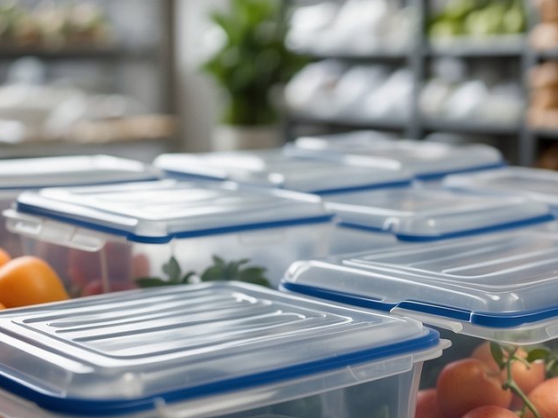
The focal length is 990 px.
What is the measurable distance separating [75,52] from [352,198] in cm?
437

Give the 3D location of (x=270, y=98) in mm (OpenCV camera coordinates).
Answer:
(-41, -570, 5224)

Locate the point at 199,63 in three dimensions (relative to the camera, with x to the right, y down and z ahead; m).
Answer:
(-0.42, -0.77, 5.40)

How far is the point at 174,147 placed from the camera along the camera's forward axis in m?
6.18

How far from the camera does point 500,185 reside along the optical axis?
5.92 feet

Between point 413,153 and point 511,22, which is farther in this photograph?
point 511,22

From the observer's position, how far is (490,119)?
14.3ft

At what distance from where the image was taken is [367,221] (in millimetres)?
1451

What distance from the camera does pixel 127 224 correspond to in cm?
126

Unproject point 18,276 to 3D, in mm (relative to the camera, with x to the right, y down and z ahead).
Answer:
(-318, 83, 1241)

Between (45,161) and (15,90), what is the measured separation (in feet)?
11.7

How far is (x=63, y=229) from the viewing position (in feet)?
4.48

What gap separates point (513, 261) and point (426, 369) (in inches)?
7.9

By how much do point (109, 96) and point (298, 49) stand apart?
1329 mm

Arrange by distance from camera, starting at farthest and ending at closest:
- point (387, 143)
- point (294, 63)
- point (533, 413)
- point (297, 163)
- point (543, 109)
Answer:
point (294, 63) > point (543, 109) > point (387, 143) > point (297, 163) > point (533, 413)

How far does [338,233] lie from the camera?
1545mm

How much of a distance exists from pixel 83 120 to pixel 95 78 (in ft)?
2.66

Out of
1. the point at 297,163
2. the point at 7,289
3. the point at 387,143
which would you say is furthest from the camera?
the point at 387,143

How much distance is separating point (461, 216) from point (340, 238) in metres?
0.21

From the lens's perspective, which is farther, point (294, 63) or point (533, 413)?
point (294, 63)

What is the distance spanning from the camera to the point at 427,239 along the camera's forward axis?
136 centimetres

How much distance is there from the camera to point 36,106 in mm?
5212

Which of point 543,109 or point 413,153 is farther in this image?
point 543,109
